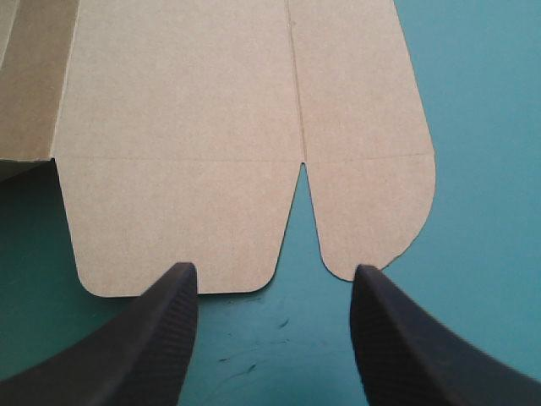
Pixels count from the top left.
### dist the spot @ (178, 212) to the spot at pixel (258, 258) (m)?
Roughly 0.06 m.

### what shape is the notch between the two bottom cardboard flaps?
an upside-down v

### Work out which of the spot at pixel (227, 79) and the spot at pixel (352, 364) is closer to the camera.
The spot at pixel (352, 364).

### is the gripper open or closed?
open

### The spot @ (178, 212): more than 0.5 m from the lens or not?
Nope.

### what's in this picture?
an unfolded brown cardboard box with creased flaps lies on a teal-green surface, with two dark gripper fingers at the bottom of the view.

